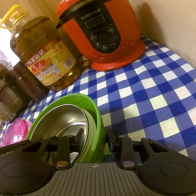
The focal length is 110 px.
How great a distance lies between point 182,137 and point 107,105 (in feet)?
0.53

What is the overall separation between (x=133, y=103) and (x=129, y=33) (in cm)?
17.9

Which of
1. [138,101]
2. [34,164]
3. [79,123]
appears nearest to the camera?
[34,164]

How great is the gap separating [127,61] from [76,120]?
0.721ft

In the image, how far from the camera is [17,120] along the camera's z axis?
31.5 cm

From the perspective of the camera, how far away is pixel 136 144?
3.37 inches

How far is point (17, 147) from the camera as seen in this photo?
0.316ft

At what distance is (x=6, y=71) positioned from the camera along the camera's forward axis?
1.228ft

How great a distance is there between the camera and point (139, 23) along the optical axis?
14.59 inches

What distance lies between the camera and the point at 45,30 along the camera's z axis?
27.1 cm

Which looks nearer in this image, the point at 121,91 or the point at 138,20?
the point at 121,91

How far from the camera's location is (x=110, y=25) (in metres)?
0.22

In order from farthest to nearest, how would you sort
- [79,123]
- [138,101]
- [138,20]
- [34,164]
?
[138,20]
[138,101]
[79,123]
[34,164]

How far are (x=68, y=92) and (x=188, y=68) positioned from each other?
34.7cm

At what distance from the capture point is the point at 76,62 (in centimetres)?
38.1

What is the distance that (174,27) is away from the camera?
0.633ft

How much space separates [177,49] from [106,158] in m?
0.32

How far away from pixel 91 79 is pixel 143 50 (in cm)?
18.7

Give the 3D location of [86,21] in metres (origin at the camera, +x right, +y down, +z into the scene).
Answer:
(-0.026, -0.174, 0.212)

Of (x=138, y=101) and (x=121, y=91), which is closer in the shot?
(x=138, y=101)

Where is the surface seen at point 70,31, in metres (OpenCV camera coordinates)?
(-0.072, -0.179, 0.259)

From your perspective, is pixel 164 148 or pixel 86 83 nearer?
pixel 164 148

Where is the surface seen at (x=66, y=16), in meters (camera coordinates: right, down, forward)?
(-0.073, -0.199, 0.211)
